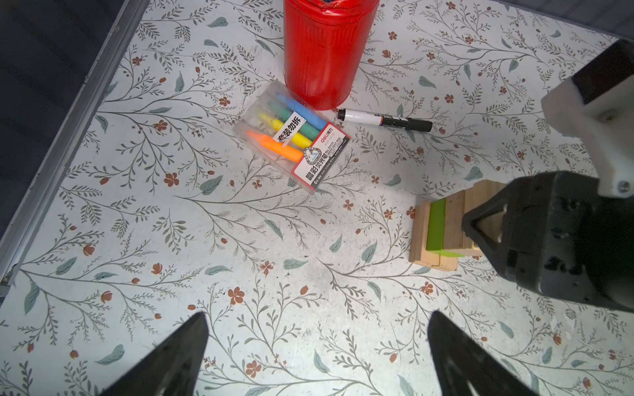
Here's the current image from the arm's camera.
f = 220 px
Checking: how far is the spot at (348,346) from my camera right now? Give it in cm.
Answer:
27.2
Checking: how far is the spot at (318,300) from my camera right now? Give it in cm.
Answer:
28.0
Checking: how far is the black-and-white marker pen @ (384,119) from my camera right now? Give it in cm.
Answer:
33.3
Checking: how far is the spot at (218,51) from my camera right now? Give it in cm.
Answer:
34.6
